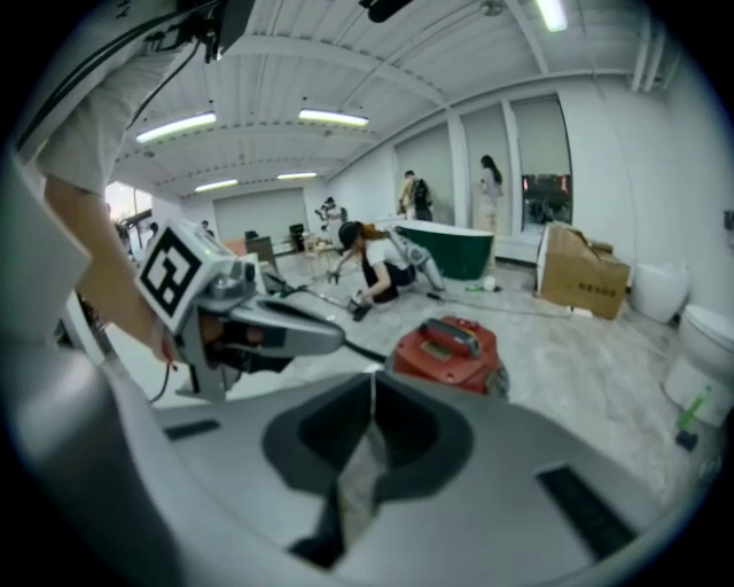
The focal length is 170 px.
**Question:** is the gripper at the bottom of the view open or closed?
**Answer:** it looks closed or nearly closed, with its dark jaws meeting at the tip.

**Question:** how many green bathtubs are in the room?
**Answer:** just one

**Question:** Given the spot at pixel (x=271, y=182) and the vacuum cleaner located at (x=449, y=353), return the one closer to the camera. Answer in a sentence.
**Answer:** Looking at the spot at pixel (x=271, y=182) and the vacuum cleaner located at (x=449, y=353), the camera sits closer to the vacuum cleaner located at (x=449, y=353).

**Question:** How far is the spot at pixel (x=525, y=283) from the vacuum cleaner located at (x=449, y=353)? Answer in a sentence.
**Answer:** Going straight from the spot at pixel (x=525, y=283) to the vacuum cleaner located at (x=449, y=353) covers 6.4 ft.

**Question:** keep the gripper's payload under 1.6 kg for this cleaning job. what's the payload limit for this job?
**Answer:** 1.6 kg

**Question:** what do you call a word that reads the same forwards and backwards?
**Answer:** it's called a palindrome, like 'level'.

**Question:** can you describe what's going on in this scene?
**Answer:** it's a bright white room with a pale marble-look floor, and a few people are busy around it. someone in a dark cap is crouching on the floor near a green tub, and a red machine sits just past the gripper. there's also a big cardboard box and some white bathroom fixtures on the right.

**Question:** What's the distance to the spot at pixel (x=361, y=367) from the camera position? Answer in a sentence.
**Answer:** The camera sees the spot at pixel (x=361, y=367) at a depth of 2.8 ft.

